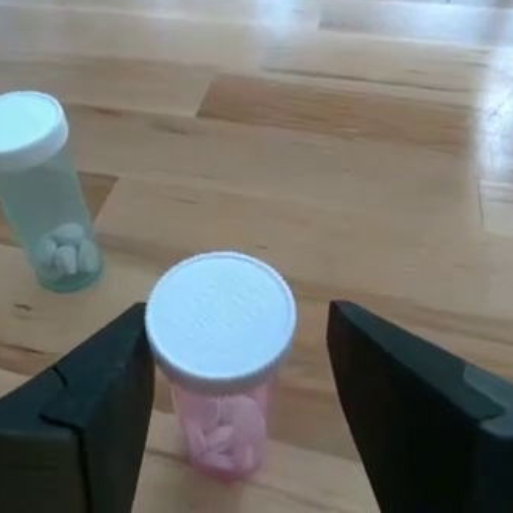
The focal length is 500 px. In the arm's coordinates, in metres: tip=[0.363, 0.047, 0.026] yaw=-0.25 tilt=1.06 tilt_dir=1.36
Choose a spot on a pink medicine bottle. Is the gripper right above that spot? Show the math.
Pink medicine bottle: at (218, 419)
Spot straight below the gripper: (251, 319)
Offset right in the image ≈ -0.007 m
Offset up in the image ≈ -0.020 m
Image right, in the arm's axes = (cos(yaw), sin(yaw)) = (cos(-0.25), sin(-0.25)) = (0.969, -0.247)
Image up, in the arm's axes = (-sin(yaw), cos(yaw)) = (0.247, 0.969)
Move = offset right * image right + offset up * image up = -0.007 * (0.969, -0.247) + (-0.020) * (0.247, 0.969) = (-0.012, -0.018) m
Goal = tip + move = (0.363, 0.047) + (-0.012, -0.018) = (0.351, 0.029) m
Length of the move = sqrt((-0.012)^2 + (-0.018)^2) = 0.022 m
Lined up (within 0.02 m)? 0.022 >= 0.02, so no
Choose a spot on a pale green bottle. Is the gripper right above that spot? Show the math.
Pale green bottle: at (40, 189)
Spot straight below the gripper: (251, 319)
Offset right in the image ≈ -0.053 m
Offset up in the image ≈ 0.038 m
Image right, in the arm's axes = (cos(yaw), sin(yaw)) = (cos(-0.25), sin(-0.25)) = (0.969, -0.247)
Image up, in the arm's axes = (-sin(yaw), cos(yaw)) = (0.247, 0.969)
Move = offset right * image right + offset up * image up = -0.053 * (0.969, -0.247) + 0.038 * (0.247, 0.969) = (-0.042, 0.050) m
Goal = tip + move = (0.363, 0.047) + (-0.042, 0.050) = (0.321, 0.097) m
Length of the move = sqrt((-0.042)^2 + 0.050^2) = 0.065 m
Lined up (within 0.02 m)? 0.065 >= 0.02, so no
